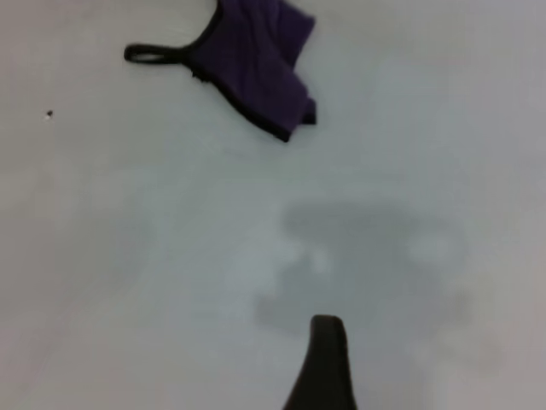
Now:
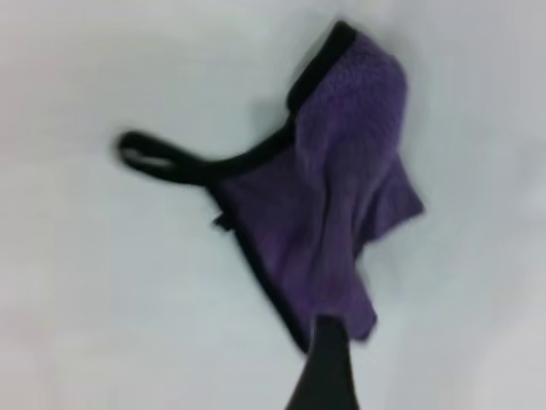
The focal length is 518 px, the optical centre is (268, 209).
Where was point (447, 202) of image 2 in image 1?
[372, 62]
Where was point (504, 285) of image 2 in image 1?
[416, 127]
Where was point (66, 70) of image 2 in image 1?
out of view
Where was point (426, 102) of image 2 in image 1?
out of view
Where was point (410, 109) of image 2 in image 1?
out of view
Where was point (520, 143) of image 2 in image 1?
[412, 22]
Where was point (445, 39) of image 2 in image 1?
out of view
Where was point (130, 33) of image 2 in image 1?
out of view
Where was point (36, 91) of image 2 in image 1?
out of view
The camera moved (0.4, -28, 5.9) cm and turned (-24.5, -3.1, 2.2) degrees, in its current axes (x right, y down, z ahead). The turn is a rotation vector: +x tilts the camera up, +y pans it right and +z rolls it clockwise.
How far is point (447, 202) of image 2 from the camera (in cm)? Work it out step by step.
Same point in image 1: (372, 62)
Lens distortion: small
Without the rotation = (372, 62) rotated by (24.5, 3.1, -2.2) degrees = (422, -242)
Parallax in y = -242 - 202 = -444 px
Pixels from centre = -242 - 209 = -451 px
Depth = (focal length * move down - pixels from centre * move ahead) / parallax = (518 * (-28) - (-451) * 5.9) / (-444) = (-14504 - (-2660.9)) / (-444) = -11843.1 / (-444) = 26.7 cm
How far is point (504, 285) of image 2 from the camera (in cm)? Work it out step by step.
Same point in image 1: (416, 127)
Lens distortion: small
Without the rotation = (416, 127) rotated by (24.5, 3.1, -2.2) degrees = (470, -146)
Parallax in y = -146 - 285 = -431 px
Pixels from centre = -146 - 209 = -355 px
Depth = (focal length * move down - pixels from centre * move ahead) / parallax = (518 * (-28) - (-355) * 5.9) / (-431) = (-14504 - (-2094.5)) / (-431) = -12409.5 / (-431) = 28.8 cm
